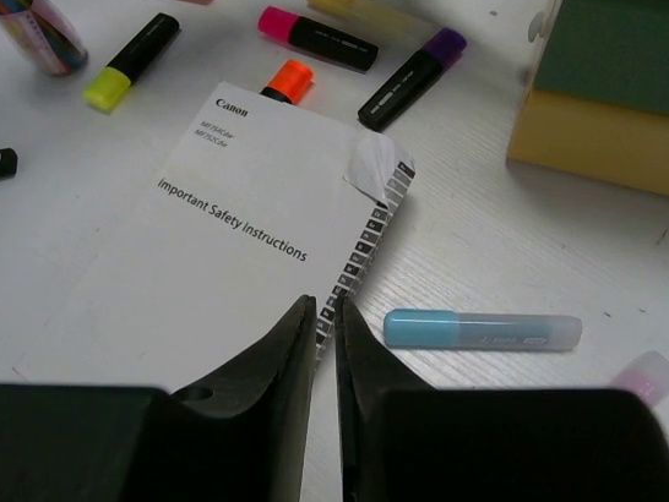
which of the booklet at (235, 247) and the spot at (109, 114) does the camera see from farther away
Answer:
the spot at (109, 114)
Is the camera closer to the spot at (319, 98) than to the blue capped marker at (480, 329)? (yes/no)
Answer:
no
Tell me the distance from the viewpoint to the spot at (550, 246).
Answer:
320 millimetres
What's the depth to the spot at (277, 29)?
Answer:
406 millimetres
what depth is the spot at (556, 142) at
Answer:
312 millimetres
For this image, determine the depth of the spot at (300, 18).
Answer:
403 millimetres
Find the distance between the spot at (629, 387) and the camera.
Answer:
272 millimetres
